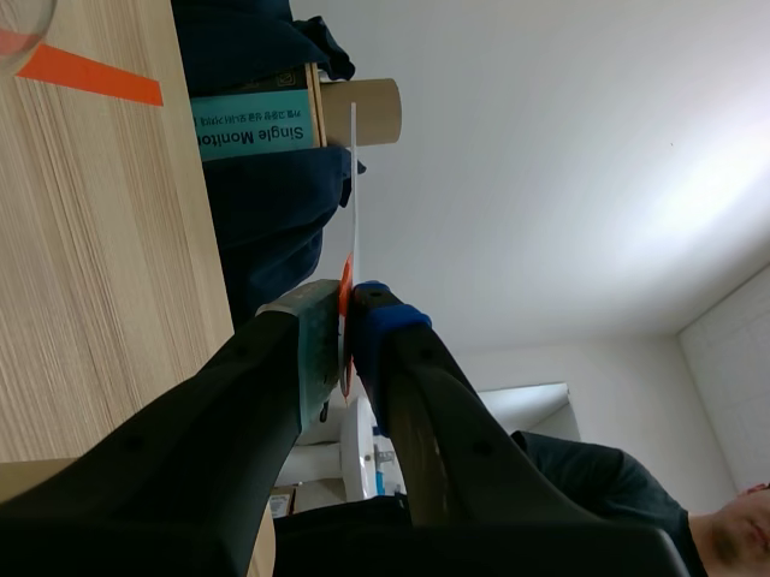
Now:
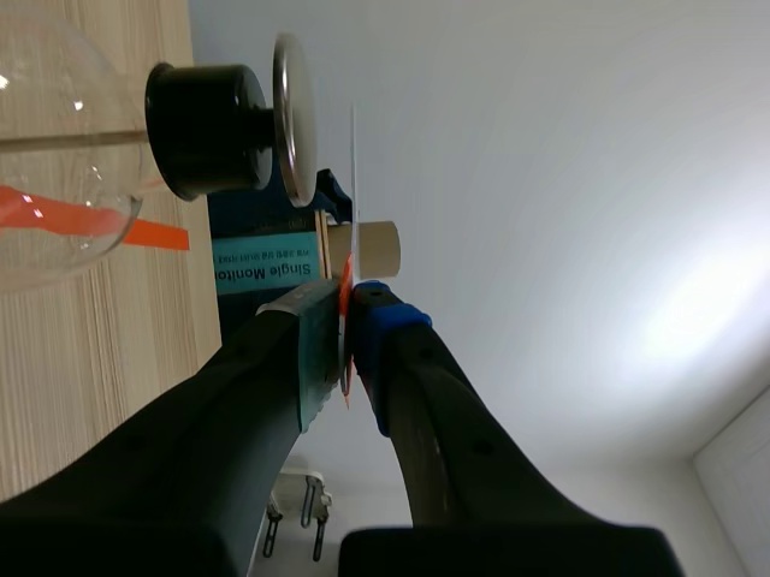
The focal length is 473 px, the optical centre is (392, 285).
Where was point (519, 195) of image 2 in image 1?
[533, 55]
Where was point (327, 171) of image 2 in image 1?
[319, 18]
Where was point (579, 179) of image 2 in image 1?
[602, 37]
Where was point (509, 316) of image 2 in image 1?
[513, 193]
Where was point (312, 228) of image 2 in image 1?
[303, 86]
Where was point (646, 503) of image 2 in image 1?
[629, 373]
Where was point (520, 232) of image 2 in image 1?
[531, 100]
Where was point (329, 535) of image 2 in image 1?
[332, 400]
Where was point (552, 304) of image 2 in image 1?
[559, 181]
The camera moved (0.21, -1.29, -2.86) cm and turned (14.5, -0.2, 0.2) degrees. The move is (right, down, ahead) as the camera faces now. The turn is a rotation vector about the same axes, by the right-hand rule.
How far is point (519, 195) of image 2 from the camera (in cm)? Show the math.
Match in image 1: (533, 55)
Lens distortion: small
Corrected for the turn = (533, 55) rotated by (-14.5, 0.2, -0.2) degrees = (523, 189)
Parallax in y = 189 − 195 = -6 px, too small to triangulate
Depth ≈ 108.2 cm
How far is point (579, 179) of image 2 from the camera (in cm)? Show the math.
Match in image 1: (602, 37)
Lens distortion: small
Corrected for the turn = (602, 37) rotated by (-14.5, 0.2, -0.2) degrees = (584, 173)
Parallax in y = 173 − 179 = -6 px, too small to triangulate
Depth ≈ 105.4 cm
